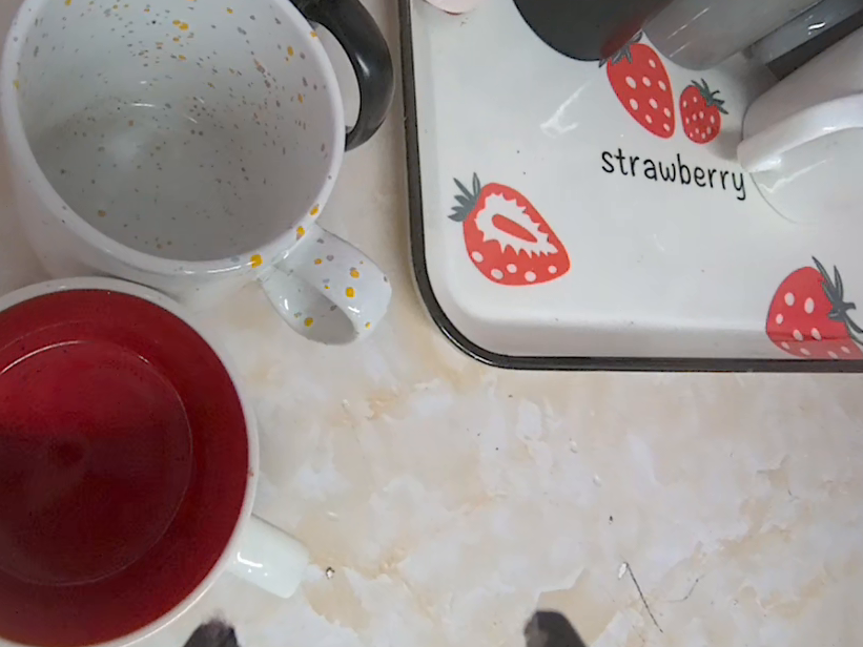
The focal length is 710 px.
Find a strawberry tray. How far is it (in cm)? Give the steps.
Position in the image: (605, 251)
Edges: (658, 369), (661, 59)
Apparent size = √((661 − 658)² + (369 − 59)²) = 310 px
Actual size ≈ 16.8 cm
Depth = focal length × actual size ÷ apparent size = 710 × 16.8 ÷ 310 = 38.5 cm
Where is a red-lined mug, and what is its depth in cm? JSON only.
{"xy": [73, 465], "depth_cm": 23.6}
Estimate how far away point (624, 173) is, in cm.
37.7
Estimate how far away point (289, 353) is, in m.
0.283
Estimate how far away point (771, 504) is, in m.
0.372
